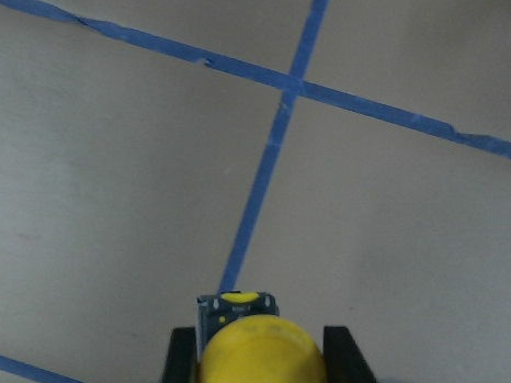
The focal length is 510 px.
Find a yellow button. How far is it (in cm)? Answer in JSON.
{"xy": [261, 365], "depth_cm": 14.0}
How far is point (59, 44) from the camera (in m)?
0.335
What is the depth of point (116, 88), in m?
0.335
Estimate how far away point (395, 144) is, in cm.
32.8
